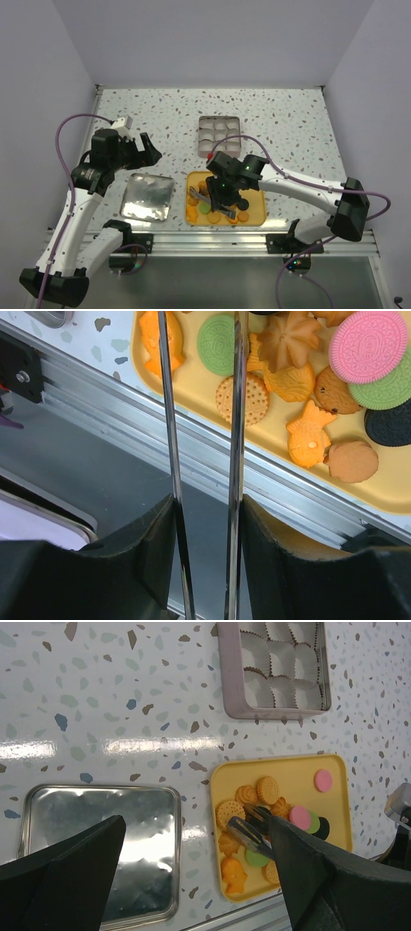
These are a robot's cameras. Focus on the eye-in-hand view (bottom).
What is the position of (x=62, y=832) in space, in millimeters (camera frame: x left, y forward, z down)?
(177, 299, 64)

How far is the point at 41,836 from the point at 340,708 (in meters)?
0.569

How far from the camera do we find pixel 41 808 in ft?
0.954

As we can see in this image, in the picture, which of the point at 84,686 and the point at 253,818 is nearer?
the point at 84,686

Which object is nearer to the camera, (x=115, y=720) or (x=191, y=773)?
(x=115, y=720)

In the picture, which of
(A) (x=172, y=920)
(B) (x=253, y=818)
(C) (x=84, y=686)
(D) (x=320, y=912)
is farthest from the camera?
(B) (x=253, y=818)

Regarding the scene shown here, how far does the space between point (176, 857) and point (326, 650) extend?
0.430 m

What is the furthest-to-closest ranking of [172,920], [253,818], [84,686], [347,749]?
[347,749] → [253,818] → [172,920] → [84,686]

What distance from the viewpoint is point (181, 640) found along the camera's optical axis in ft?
1.221

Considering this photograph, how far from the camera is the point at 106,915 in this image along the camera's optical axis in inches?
12.47

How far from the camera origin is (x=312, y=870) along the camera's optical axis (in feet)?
0.290

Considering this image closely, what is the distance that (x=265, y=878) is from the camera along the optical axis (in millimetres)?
418

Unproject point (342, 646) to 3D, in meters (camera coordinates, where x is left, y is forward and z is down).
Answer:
(-0.287, 0.531, -0.283)

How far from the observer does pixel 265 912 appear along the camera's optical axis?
424 millimetres

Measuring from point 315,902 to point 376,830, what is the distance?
23.40 inches

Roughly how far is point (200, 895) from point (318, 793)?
289 mm

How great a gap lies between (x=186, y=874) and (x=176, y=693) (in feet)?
0.870

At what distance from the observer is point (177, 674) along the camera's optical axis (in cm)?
36.8

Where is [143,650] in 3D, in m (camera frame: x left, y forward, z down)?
(0.092, 0.347, -0.179)

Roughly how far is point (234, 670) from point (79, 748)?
0.784 ft

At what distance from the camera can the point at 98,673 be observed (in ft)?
1.055

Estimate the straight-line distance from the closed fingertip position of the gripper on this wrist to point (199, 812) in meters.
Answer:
0.231

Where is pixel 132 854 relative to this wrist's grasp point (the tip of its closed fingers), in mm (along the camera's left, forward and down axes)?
(95, 185, 77)

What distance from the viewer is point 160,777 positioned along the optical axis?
1.159 ft

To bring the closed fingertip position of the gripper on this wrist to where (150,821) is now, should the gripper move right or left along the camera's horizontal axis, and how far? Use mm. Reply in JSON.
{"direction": "left", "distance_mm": 73}

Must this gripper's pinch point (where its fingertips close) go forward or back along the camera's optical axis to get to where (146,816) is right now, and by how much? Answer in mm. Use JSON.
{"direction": "forward", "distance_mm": 194}

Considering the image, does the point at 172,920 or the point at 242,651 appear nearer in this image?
the point at 172,920
